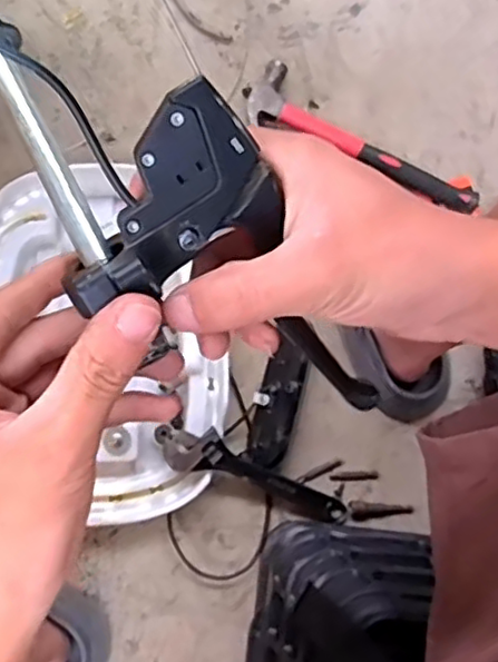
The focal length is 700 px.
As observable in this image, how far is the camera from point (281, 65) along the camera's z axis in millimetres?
777

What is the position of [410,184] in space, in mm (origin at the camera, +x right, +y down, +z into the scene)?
(176, -163, 772)

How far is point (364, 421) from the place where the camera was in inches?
29.44

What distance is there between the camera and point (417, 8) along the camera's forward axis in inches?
32.63

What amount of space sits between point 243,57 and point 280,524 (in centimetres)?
52.5

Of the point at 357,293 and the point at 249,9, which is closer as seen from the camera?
the point at 357,293

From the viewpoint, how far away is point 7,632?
0.710 ft

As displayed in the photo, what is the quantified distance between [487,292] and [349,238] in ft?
0.18

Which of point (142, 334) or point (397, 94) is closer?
point (142, 334)

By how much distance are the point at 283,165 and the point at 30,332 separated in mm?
113

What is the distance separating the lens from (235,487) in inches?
28.48

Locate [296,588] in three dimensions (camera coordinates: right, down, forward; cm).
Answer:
(3.7, 20.5, 58.5)

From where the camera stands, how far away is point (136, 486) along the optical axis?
707 millimetres

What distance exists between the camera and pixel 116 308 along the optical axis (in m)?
0.22

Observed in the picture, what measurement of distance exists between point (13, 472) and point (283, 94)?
2.191 ft

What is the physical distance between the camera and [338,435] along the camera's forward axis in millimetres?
738

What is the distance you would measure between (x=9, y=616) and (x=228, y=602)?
0.53m

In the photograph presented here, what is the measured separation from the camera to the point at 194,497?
27.53 inches

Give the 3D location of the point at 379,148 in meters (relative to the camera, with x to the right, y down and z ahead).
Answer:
(0.146, -0.207, 0.785)

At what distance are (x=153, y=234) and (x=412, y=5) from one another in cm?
72.5

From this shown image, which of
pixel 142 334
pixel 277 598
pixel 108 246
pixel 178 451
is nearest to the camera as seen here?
pixel 142 334

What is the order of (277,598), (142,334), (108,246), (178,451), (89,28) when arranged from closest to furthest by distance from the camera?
(142,334) → (108,246) → (277,598) → (178,451) → (89,28)

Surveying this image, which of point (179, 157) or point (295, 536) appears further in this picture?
point (295, 536)
